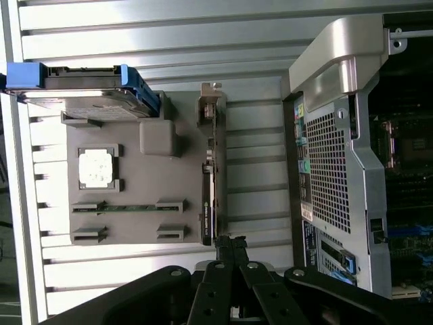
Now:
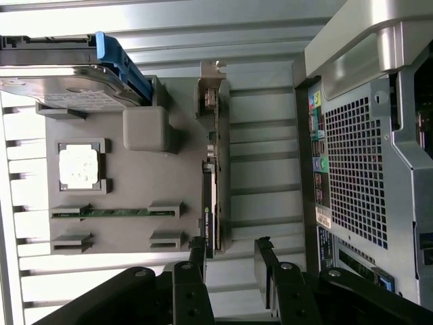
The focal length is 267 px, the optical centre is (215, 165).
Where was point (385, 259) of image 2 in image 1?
[349, 242]
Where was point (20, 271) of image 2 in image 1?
[43, 260]
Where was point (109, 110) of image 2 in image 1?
[122, 119]
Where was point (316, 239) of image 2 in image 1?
[301, 231]
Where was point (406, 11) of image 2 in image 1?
[357, 49]
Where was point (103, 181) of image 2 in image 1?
[117, 180]
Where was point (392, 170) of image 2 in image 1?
[351, 170]
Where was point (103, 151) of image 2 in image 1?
[116, 155]
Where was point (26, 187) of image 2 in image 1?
[48, 186]
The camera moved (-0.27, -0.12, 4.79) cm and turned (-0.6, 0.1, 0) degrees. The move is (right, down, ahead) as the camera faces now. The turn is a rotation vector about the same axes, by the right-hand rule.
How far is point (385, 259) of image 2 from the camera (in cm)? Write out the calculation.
In image 1: (349, 242)
Lens distortion: small
Corrected for the turn = (349, 242) rotated by (0.6, -0.1, 0) degrees = (348, 239)
Disparity in x = 348 - 385 = -37 px
Pixels from centre = 348 - 215 = 133 px
Depth = (focal length · move right - pixels from centre · move ahead) / disparity = (267 · (-0.27) - 133 · 4.79) / (-37) = (-72.09 - 637.07) / (-37) = -709.16 / (-37) = 19.2 cm
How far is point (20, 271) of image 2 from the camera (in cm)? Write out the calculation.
In image 1: (43, 260)
Lens distortion: small
Corrected for the turn = (43, 260) rotated by (0.6, -0.1, 0) degrees = (43, 257)
Disparity in x = 43 - 20 = 23 px
Pixels from centre = 43 - 215 = -172 px
Depth = (focal length · move right - pixels from centre · move ahead) / disparity = (267 · (-0.27) - (-172) · 4.79) / 23 = (-72.09 - (-823.88)) / 23 = 751.79 / 23 = 32.7 cm
